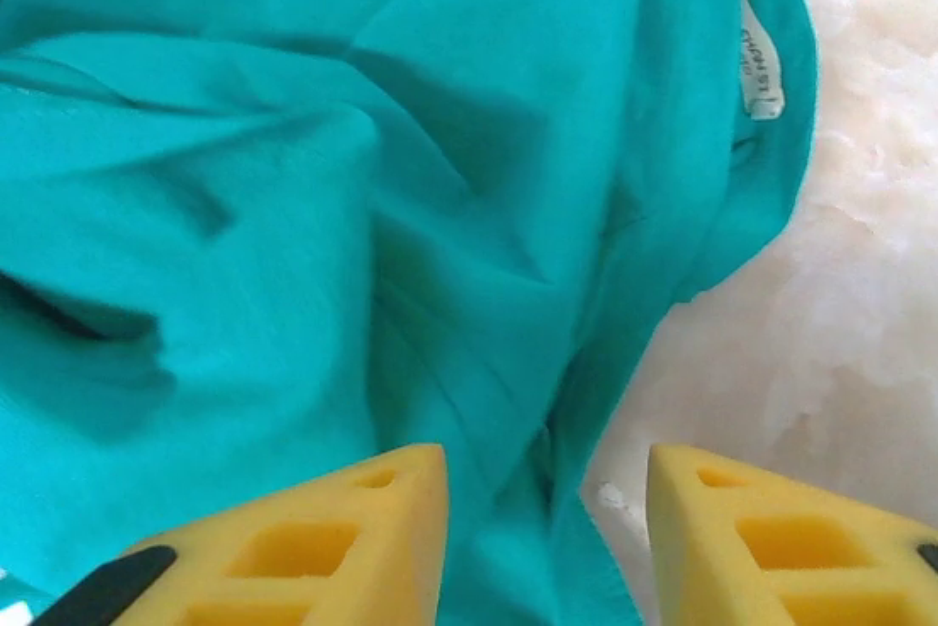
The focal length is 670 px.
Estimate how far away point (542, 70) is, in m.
0.159
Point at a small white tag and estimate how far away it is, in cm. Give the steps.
Position in the image: (760, 68)
Opposite edges: (752, 8), (767, 119)
Size in the image = sqrt((767 - 752)^2 + (119 - 8)^2) = 112 px
True size: about 3.2 cm
Distance from the camera = focal length * true size / size in the image = 670 * 3.2 / 112 = 19.1 cm
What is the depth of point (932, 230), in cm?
20.6
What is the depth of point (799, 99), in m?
0.189
